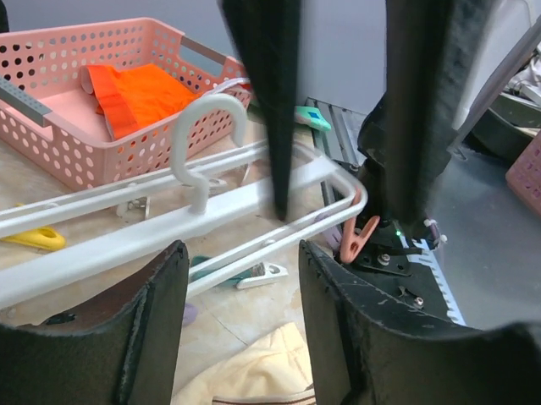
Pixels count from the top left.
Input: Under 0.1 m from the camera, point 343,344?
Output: yes
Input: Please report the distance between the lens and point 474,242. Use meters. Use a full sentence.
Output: In this image, the depth of point 474,242 is roughly 0.507 m.
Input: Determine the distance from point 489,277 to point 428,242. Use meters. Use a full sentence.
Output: The direct distance between point 489,277 and point 428,242 works out to 0.078 m.
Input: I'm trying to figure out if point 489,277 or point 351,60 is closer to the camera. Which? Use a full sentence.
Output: Of point 489,277 and point 351,60, the lower depth value goes to point 489,277.
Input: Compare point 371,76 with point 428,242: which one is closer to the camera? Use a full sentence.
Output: In the comparison between point 371,76 and point 428,242, the closer to the camera is point 428,242.
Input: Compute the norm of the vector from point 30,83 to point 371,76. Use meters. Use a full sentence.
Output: The distance separating point 30,83 and point 371,76 is roughly 0.549 m.
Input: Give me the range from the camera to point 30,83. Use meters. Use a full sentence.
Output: Relative to the camera, point 30,83 sits at a depth of 0.395 m.
